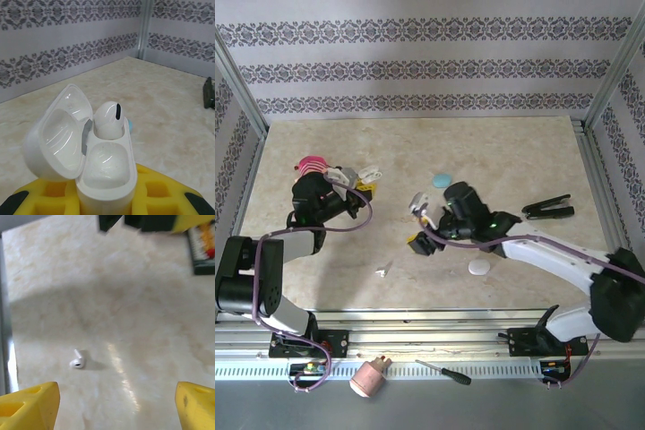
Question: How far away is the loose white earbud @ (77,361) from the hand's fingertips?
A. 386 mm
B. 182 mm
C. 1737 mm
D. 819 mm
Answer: B. 182 mm

